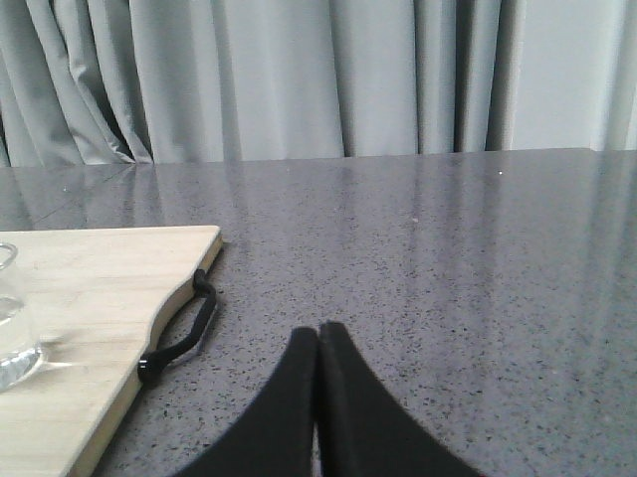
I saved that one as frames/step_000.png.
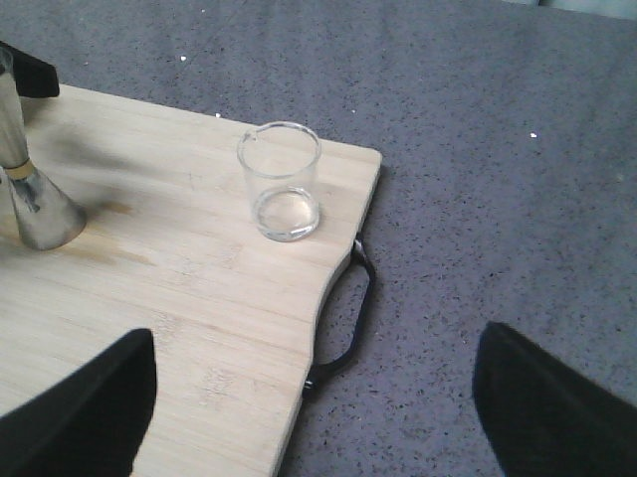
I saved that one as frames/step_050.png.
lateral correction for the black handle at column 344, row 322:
right
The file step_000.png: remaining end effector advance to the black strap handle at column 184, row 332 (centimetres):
16.6
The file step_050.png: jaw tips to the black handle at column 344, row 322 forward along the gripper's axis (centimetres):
15.7
